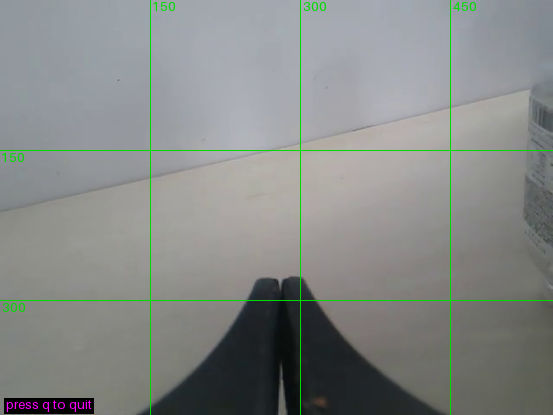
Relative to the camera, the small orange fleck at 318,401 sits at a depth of 2.5 in.
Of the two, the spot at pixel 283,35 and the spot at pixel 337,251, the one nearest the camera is the spot at pixel 337,251.
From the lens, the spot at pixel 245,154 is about 27.7 in away.
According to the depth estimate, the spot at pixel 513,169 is 19.7 in from the camera.
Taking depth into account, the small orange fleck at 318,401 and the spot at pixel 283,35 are 23.9 in apart.
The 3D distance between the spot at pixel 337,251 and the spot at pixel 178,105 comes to 14.1 in.
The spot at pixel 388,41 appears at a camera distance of 24.8 in.
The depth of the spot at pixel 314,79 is 25.6 in.
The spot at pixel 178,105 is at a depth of 25.8 in.
